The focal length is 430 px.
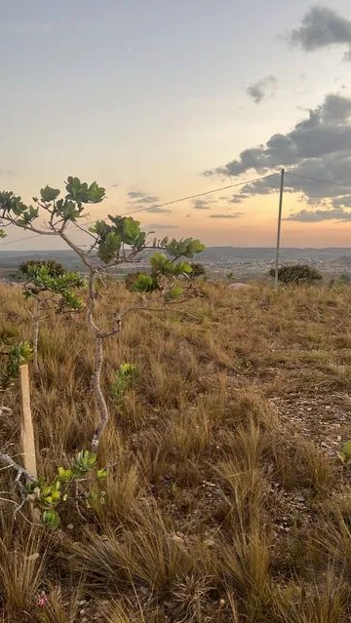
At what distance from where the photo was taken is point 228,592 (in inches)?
72.4

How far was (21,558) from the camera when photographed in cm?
203

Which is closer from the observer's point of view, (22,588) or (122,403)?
(22,588)

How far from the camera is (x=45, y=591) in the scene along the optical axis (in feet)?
6.63

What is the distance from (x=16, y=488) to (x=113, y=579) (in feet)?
3.08

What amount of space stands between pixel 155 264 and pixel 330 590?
174 centimetres

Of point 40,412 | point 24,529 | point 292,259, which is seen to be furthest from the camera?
point 292,259

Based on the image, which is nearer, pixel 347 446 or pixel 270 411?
pixel 347 446

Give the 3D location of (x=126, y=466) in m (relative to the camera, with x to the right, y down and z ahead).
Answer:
(-0.34, 1.09, 2.97)

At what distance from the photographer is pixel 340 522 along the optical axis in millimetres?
2244

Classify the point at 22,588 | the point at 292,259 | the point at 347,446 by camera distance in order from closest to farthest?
the point at 22,588 → the point at 347,446 → the point at 292,259

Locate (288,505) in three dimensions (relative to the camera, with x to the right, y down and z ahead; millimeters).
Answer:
(714, 1230, 2664)

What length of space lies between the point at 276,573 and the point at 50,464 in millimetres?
1584

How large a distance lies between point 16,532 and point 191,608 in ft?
3.41

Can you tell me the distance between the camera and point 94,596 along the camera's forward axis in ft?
6.50

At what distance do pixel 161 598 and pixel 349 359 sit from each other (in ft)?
15.9

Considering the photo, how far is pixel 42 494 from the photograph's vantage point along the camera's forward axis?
199cm

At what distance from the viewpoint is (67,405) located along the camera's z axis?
3.94 meters

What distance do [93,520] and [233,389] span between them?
8.31 feet

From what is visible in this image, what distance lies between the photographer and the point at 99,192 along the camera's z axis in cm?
228

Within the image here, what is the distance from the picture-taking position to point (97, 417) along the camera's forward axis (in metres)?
3.56

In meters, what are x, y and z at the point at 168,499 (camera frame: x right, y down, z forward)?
(-0.05, 1.23, 2.75)

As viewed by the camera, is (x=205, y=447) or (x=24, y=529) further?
(x=205, y=447)
